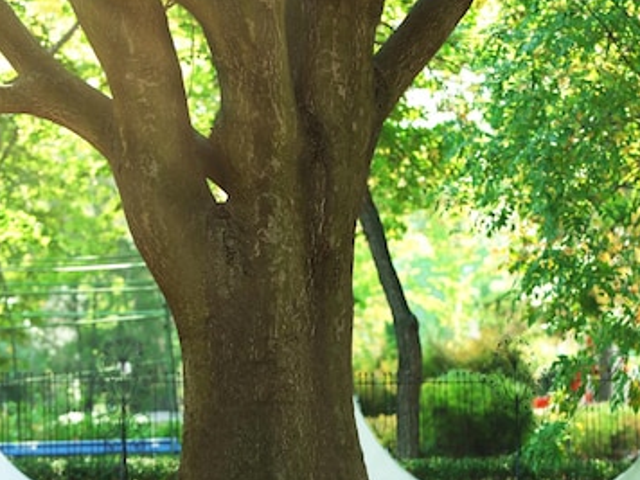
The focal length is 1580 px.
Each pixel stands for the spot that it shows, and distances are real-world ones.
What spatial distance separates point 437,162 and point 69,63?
6726 mm

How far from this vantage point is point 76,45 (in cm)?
3019

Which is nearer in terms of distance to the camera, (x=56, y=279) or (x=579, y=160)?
(x=579, y=160)

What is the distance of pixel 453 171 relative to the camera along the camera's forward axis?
21.4 metres

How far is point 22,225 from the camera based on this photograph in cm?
3381

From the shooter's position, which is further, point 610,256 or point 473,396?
point 473,396

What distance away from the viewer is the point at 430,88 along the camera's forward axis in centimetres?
2369

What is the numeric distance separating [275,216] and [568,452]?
10.3m

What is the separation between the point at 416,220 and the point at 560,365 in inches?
2016

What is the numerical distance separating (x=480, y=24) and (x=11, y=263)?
55.1 feet

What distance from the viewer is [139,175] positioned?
1039cm

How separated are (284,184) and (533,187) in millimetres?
6211

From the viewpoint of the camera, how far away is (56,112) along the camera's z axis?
427 inches

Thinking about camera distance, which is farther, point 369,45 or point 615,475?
point 615,475

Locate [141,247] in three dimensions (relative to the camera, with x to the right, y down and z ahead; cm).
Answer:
(-121, 5, 1062)

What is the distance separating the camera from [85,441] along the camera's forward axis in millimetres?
21202

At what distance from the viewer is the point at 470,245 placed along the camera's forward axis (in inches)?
2046

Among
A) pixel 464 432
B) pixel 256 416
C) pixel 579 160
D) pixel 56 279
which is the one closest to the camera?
pixel 256 416

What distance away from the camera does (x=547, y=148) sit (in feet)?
52.1

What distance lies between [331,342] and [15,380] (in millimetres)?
10131

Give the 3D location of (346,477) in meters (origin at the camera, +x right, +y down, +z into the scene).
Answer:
(0.17, 1.58, 10.51)

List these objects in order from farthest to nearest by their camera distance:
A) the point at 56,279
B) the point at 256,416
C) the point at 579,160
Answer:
the point at 56,279 → the point at 579,160 → the point at 256,416

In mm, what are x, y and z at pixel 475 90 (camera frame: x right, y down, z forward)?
(2054, -1972, 20934)
